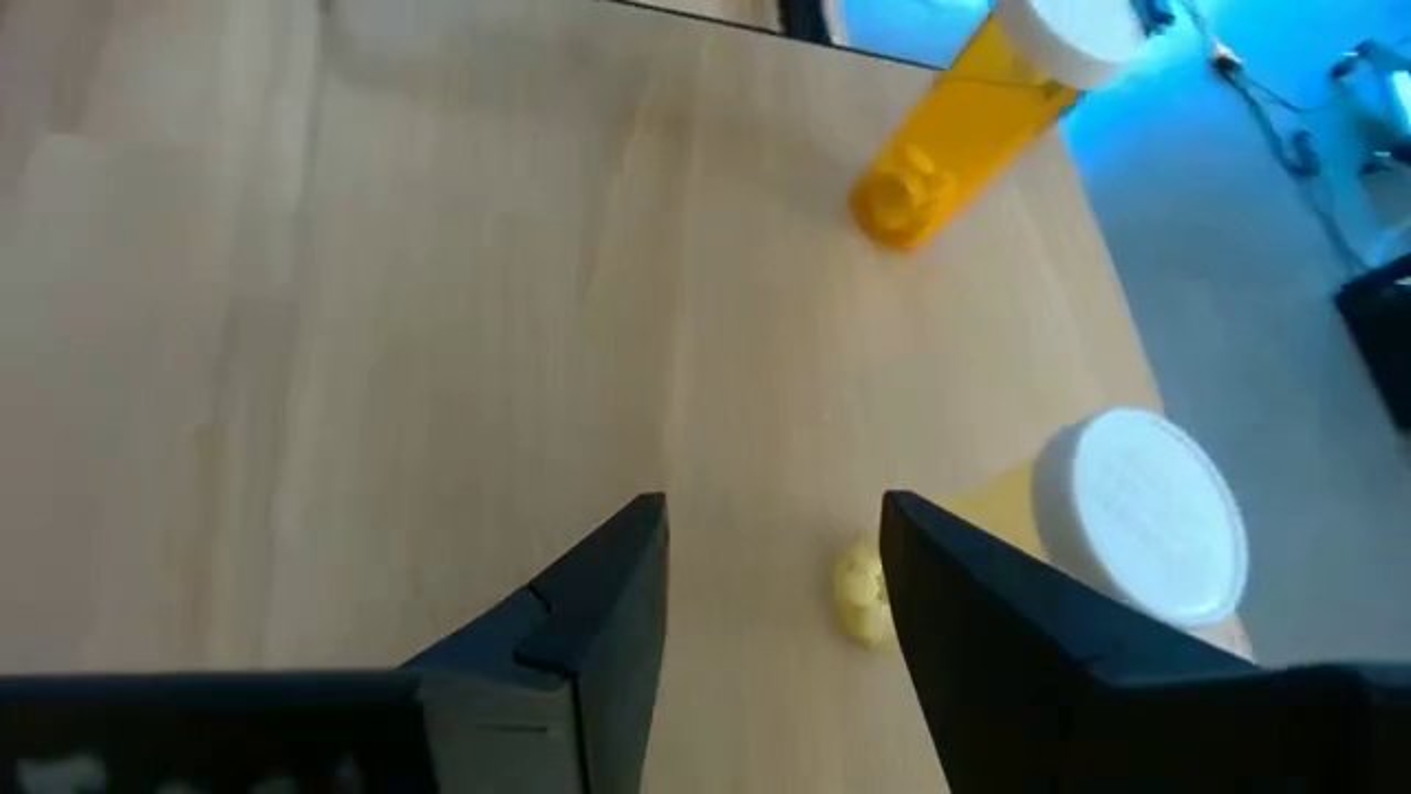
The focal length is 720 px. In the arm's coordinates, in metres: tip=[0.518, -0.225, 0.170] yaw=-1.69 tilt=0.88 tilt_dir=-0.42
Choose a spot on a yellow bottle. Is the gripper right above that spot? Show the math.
Yellow bottle: pixel (1103, 541)
Going straight down, the gripper lands at: (734, 557)
Gap right in the picture ≈ 0.020 m
Gap up in the picture ≈ -0.012 m, after correcting for the viewing angle (in raw pixels, the point is above the landing spot)
Picture right, in the arm's axes = (cos(yaw), sin(yaw)) = (cos(-1.69), sin(-1.69)) = (-0.119, -0.993)
Picture up, in the arm's axes = (-sin(yaw), cos(yaw)) = (0.993, -0.119)
Move = gap right × picture right + gap up × picture up = 0.020 × (-0.119, -0.993) + (-0.012) × (0.993, -0.119) = (-0.014, -0.018) m
Goal = tip + move = (0.518, -0.225) + (-0.014, -0.018) = (0.504, -0.243) m
Distance to move = √((-0.014)² + (-0.018)²) = 0.023 m
Lined up (within 0.02 m)? 0.023 ≥ 0.02, so no
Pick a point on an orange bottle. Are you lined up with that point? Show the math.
Orange bottle: pixel (968, 122)
Going straight down, the gripper lands at: (734, 557)
Gap right in the picture ≈ 0.035 m
Gap up in the picture ≈ 0.081 m
Picture right, in the arm's axes = (cos(yaw), sin(yaw)) = (cos(-1.69), sin(-1.69)) = (-0.119, -0.993)
Picture up, in the arm's axes = (-sin(yaw), cos(yaw)) = (0.993, -0.119)
Move = gap right × picture right + gap up × picture up = 0.035 × (-0.119, -0.993) + 0.081 × (0.993, -0.119) = (0.076, -0.044) m
Goal = tip + move = (0.518, -0.225) + (0.076, -0.044) = (0.594, -0.269) m
Distance to move = √(0.076² + (-0.044)²) = 0.088 m
Lined up (within 0.02 m)? 0.088 ≥ 0.02, so no
